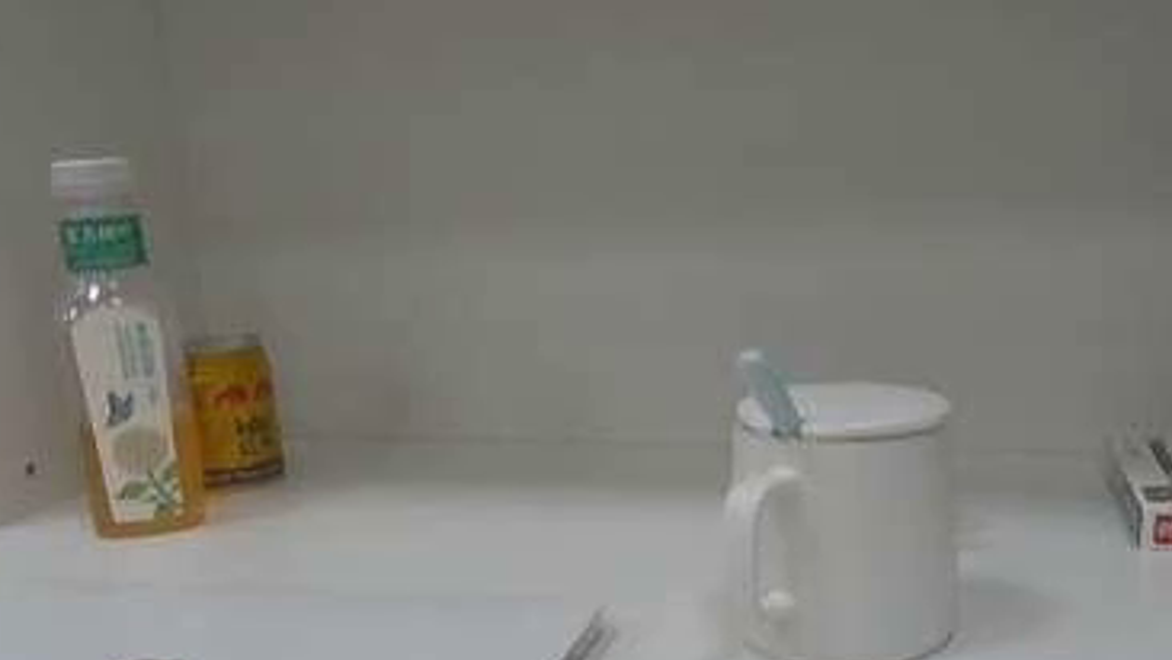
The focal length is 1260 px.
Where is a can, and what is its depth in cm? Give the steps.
Pixel: (228, 370)
Edge pixels: (224, 339), (247, 478)
Size in the image = √((247 - 224)² + (478 - 339)²) = 141 px
True size ≈ 8.6 cm
Distance from the camera = focal length × true size / size in the image = 1260 × 8.6 / 141 = 76.9 cm
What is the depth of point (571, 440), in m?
0.858
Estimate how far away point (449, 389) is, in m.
0.873
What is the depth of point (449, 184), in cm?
83.0
